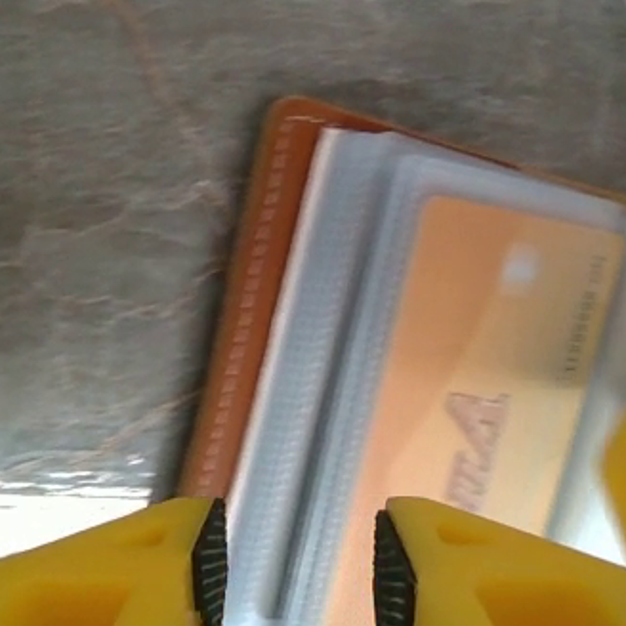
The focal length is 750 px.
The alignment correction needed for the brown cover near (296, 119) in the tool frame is 1 mm to the left and 37 mm up.
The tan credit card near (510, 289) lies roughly 67 mm from the fingertips.
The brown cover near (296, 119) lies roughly 66 mm from the fingertips.
